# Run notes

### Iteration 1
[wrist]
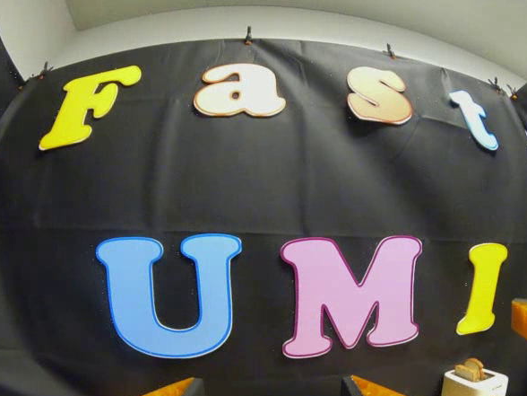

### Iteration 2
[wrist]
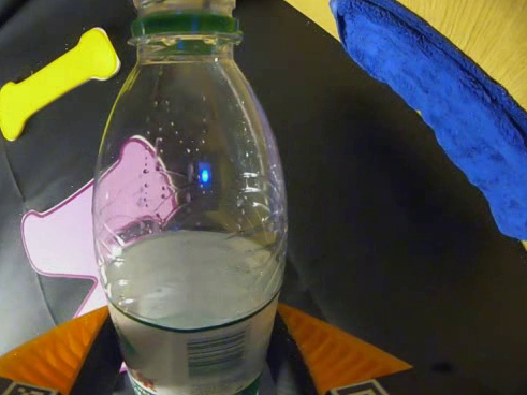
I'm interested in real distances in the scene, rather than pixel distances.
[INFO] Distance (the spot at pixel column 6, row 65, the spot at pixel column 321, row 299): 78.0 cm.
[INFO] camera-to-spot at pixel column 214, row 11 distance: 8.5 cm.
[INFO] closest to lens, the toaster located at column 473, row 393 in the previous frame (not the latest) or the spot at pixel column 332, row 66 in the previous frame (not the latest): The toaster located at column 473, row 393 in the previous frame (not the latest).
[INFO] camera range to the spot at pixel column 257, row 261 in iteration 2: 10.2 cm.
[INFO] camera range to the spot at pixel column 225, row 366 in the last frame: 10.6 cm.
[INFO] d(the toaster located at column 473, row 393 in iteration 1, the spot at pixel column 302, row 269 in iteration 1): 60.0 cm.
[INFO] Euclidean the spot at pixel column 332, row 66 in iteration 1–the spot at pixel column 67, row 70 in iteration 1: 88.1 cm.
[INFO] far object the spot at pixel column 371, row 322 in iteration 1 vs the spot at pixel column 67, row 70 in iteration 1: The spot at pixel column 67, row 70 in iteration 1.
